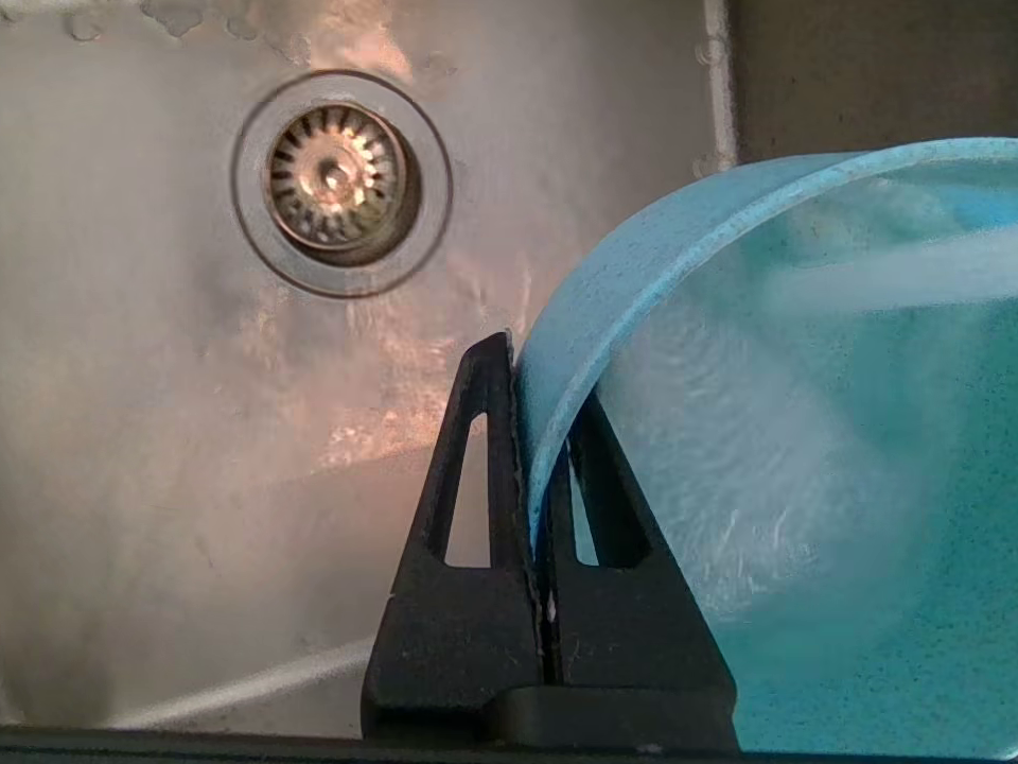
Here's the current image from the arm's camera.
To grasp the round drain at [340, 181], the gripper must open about 11.4 cm.
